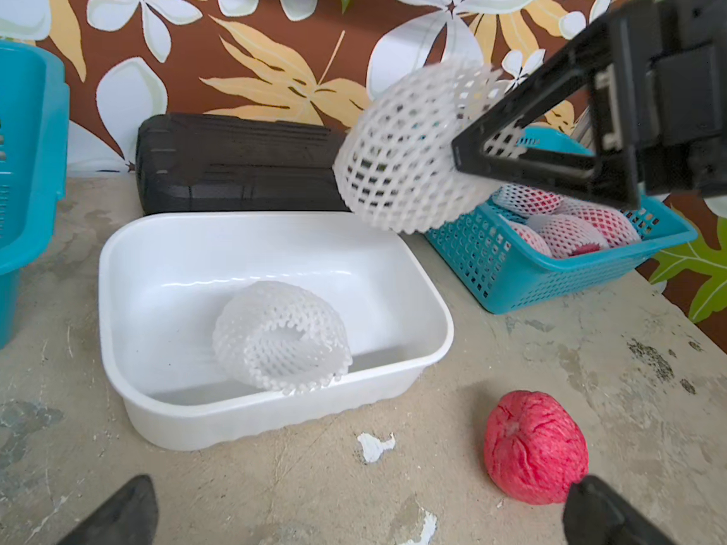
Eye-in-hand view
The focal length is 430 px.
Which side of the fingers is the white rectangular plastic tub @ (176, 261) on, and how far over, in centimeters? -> 15.2 centimeters to the left
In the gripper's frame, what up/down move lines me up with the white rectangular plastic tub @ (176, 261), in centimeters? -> 6.7 centimeters down
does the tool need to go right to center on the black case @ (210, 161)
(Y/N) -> N
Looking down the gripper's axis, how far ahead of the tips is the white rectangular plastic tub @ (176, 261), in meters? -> about 0.243 meters
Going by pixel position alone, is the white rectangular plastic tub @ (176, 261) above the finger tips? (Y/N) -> Y
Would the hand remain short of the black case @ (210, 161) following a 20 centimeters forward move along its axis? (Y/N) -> Y
